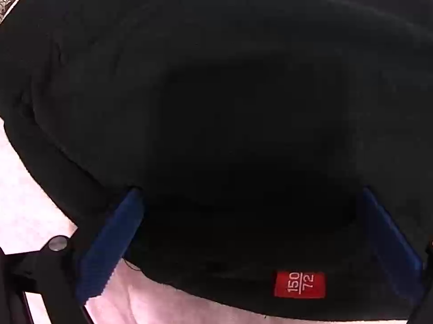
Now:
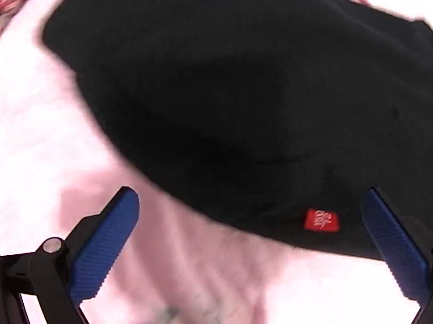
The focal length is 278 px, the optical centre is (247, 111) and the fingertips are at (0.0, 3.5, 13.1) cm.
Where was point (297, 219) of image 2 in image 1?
[266, 284]
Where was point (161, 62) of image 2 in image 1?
[93, 90]
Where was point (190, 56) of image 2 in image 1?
[126, 77]
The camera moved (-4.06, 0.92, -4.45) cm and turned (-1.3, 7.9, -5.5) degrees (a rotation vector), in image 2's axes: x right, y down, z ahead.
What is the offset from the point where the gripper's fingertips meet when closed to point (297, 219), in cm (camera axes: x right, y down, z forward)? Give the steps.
Same point in image 1: (266, 284)
Lens distortion: large, but it has little effect on this depth
Corrected for the turn = (266, 284) rotated by (1.3, -7.9, 5.5) degrees = (211, 275)
Shift in x = 211 - 297 = -86 px
Pixels from centre = 211 - 247 = -36 px
Depth = (focal length × move right - pixels from centre × move ahead) / shift = (278 × (-4.06) - (-36) × (-4.45)) / (-86) = (-1128.68 - 160.2) / (-86) = -1288.88 / (-86) = 15.0 cm
Right of the camera ≈ 2.9 cm
Down from the camera ≈ 6.3 cm
Offset = (right, down, depth) - fingertips = (2.9, 6.3, 15.0) - (0.0, 3.5, 13.1) = (2.9, 2.8, 1.9) cm
Between the fingers? no
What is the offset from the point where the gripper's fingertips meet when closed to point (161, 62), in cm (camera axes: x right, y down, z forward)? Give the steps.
Same point in image 1: (93, 90)
Lens distortion: too large to triangulate
Depth by eye ≈ 15.1 cm
Right of the camera ≈ -4.9 cm
Down from the camera ≈ -2.8 cm
Offset = (right, down, depth) - fingertips = (-4.9, -2.8, 15.1) - (0.0, 3.5, 13.1) = (-4.9, -6.3, 2.0) cm
Between the fingers? no
